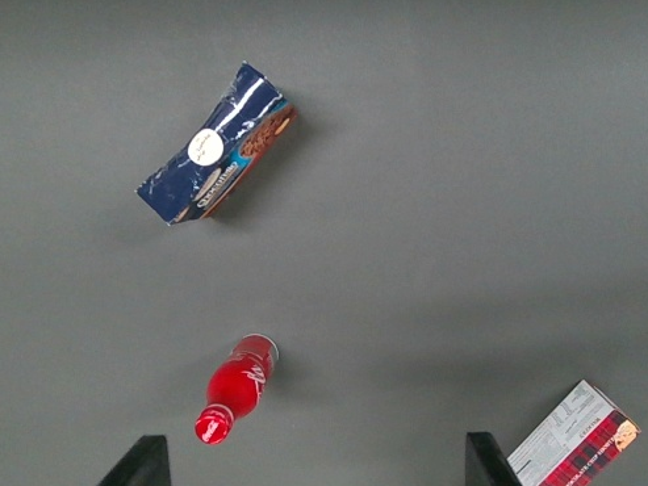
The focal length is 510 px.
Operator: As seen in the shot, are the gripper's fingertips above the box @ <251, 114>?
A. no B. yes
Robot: A.
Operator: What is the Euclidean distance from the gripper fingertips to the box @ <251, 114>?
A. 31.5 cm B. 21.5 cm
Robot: A.
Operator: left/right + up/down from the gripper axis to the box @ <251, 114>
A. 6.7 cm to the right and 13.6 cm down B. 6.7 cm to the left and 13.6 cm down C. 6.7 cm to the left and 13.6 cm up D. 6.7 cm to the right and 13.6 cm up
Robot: C.
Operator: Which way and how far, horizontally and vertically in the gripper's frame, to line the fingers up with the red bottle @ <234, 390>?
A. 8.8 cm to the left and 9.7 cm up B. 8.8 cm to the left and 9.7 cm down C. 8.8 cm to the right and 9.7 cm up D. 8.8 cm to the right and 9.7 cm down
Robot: B.
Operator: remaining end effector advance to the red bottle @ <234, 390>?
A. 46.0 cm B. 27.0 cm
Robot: B.
